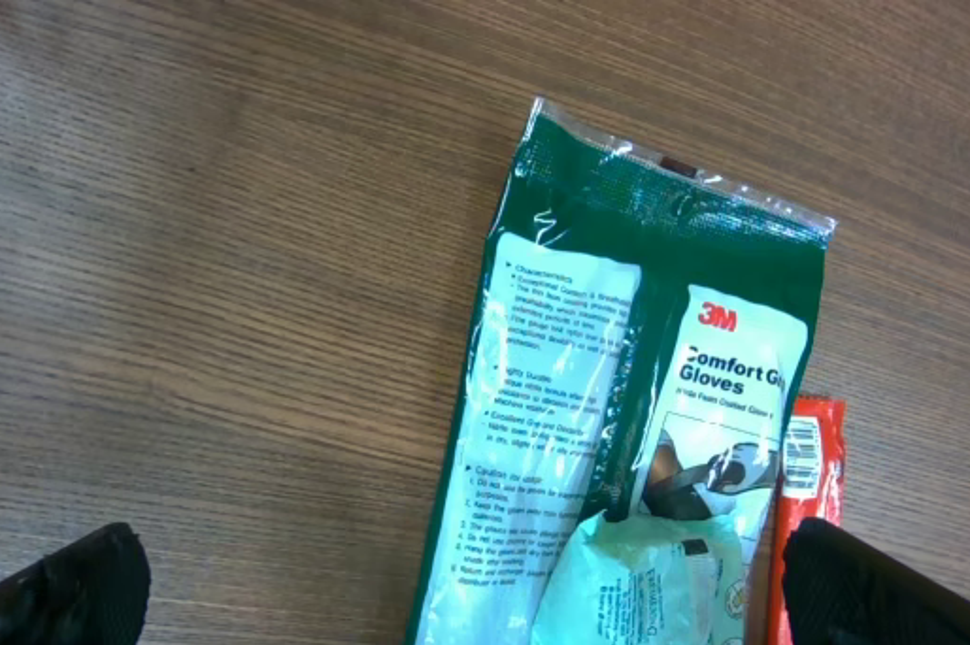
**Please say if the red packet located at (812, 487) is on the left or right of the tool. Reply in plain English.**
The red packet located at (812, 487) lies to the gripper's right.

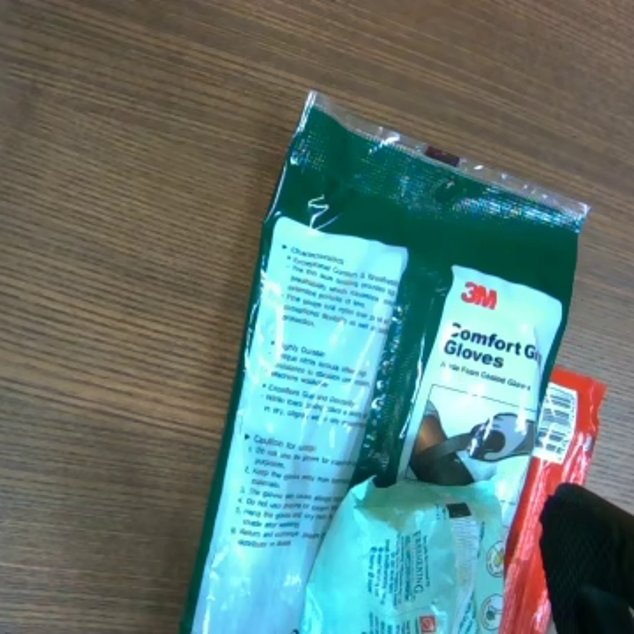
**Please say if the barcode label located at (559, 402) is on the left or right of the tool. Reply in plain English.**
The barcode label located at (559, 402) lies to the gripper's right.

